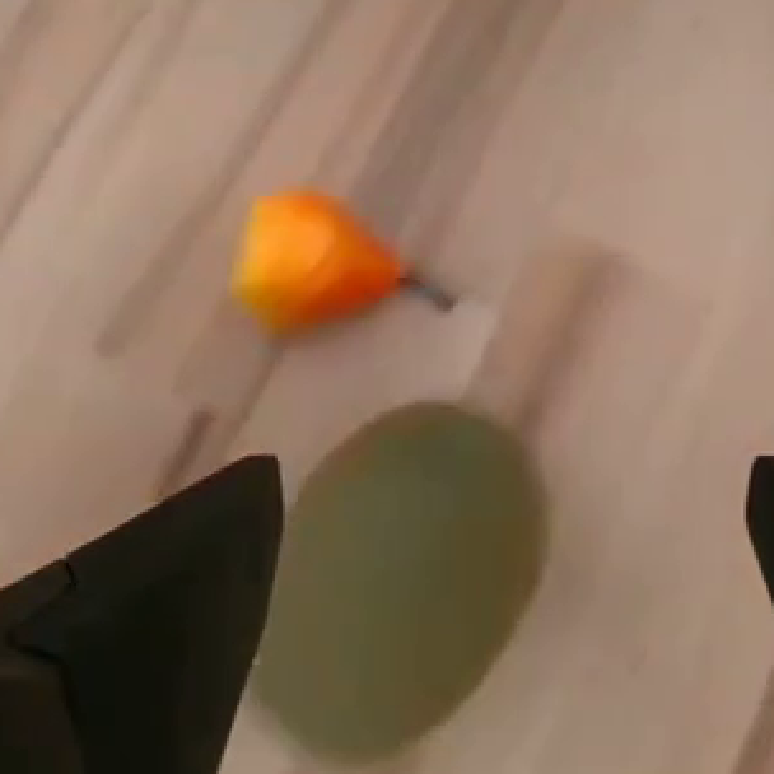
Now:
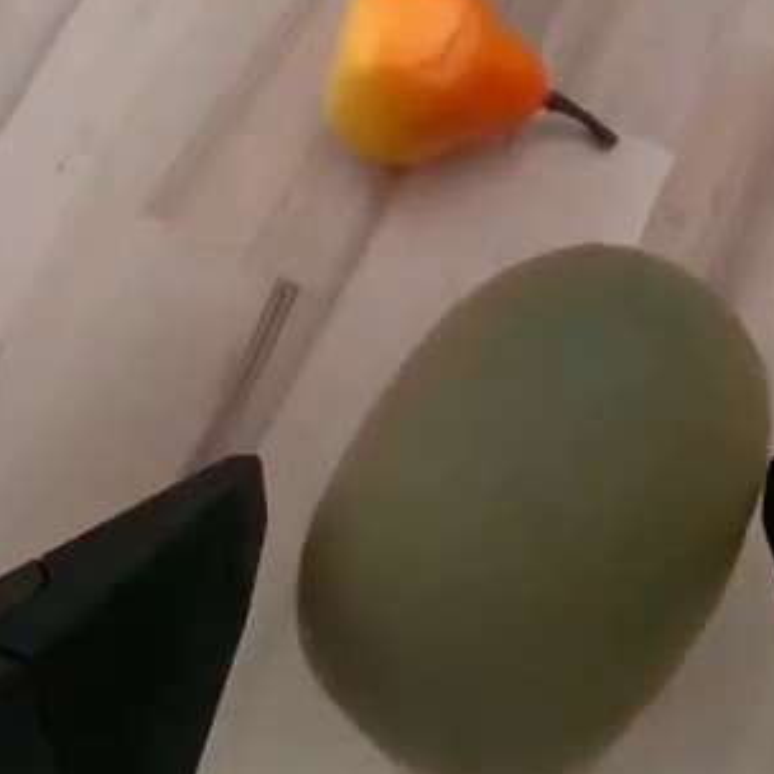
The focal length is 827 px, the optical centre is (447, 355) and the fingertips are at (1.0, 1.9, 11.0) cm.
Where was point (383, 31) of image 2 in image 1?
[270, 257]
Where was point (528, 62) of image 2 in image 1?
[384, 262]
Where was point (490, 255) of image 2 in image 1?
[361, 398]
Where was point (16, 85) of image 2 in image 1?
out of view
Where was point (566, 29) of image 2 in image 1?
[424, 208]
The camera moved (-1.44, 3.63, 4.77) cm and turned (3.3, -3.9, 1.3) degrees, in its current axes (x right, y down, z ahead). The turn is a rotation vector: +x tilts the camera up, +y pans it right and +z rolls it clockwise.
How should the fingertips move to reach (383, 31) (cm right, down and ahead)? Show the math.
In image 1: (270, 257)
Lens distortion: small
Without the rotation = (270, 257) rotated by (-3.3, 3.9, -1.3) degrees = (327, 309)
Parallax in y = 309 − 31 = 278 px
Pixels from centre = 309 − 355 = -46 px
Depth = (focal length × move down − pixels from centre × move ahead) ÷ parallax = (827 × 3.63 − (-46) × 4.77) ÷ 278 = (3002.01 − (-219.42)) ÷ 278 = 3221.43 ÷ 278 = 11.6 cm
Right of the camera = (x − centre x) × depth ÷ focal length = (383 − 447) × 11.6 ÷ 827 = -0.9 cm
Down from the camera = (y − centre y) × depth ÷ focal length = (31 − 355) × 11.6 ÷ 827 = -4.5 cm
Offset = (right, down, depth) − fingertips = (-0.9, -4.5, 11.6) − (1.0, 1.9, 11.0) = (-1.9, -6.4, 0.6) cm
Would the fingertips close on that exact spot? no
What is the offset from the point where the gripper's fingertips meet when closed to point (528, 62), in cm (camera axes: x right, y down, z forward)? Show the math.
In image 1: (384, 262)
Lens distortion: small
Without the rotation = (384, 262) rotated by (-3.3, 3.9, -1.3) degrees = (439, 311)
Parallax in y = 311 − 62 = 249 px
Pixels from centre = 311 − 355 = -44 px
Depth = (focal length × move down − pixels from centre × move ahead) ÷ parallax = (827 × 3.63 − (-44) × 4.77) ÷ 249 = (3002.01 − (-209.88)) ÷ 249 = 3211.89 ÷ 249 = 12.9 cm
Right of the camera = (x − centre x) × depth ÷ focal length = (528 − 447) × 12.9 ÷ 827 = 1.3 cm
Down from the camera = (y − centre y) × depth ÷ focal length = (62 − 355) × 12.9 ÷ 827 = -4.6 cm
Offset = (right, down, depth) − fingertips = (1.3, -4.6, 12.9) − (1.0, 1.9, 11.0) = (0.3, -6.5, 1.9) cm
Would the fingertips close on that exact spot? no
